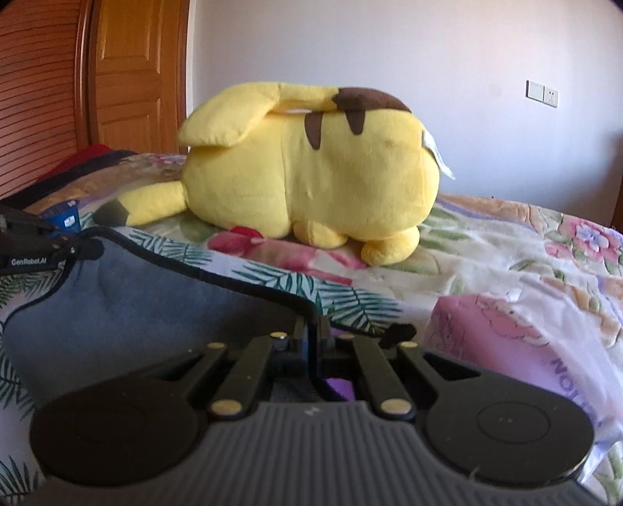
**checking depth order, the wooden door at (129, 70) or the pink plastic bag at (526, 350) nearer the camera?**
the pink plastic bag

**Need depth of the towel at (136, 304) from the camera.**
about 17.9 cm

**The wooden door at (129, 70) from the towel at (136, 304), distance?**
about 149.6 cm

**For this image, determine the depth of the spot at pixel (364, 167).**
about 31.4 cm

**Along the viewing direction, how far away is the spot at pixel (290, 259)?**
about 33.4 cm

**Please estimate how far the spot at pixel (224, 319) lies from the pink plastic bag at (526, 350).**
about 17.6 cm

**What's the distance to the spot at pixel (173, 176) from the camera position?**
about 61.0 cm

